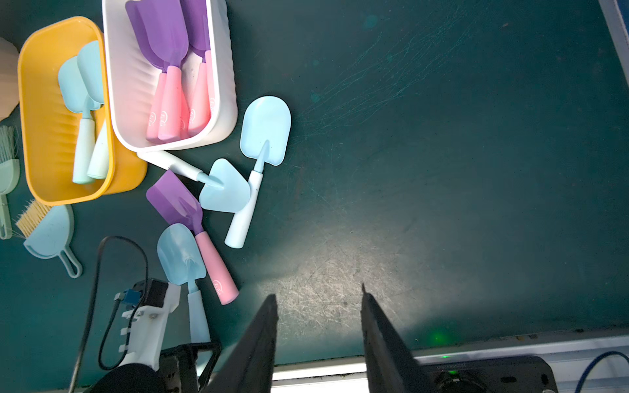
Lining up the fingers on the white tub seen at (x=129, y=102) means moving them 10.6 inches to the left and 1.9 inches up.
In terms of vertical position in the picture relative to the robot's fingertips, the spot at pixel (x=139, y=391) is further down.
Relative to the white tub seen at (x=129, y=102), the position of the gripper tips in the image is lower.
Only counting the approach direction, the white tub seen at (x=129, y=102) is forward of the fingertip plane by 10.7 inches.
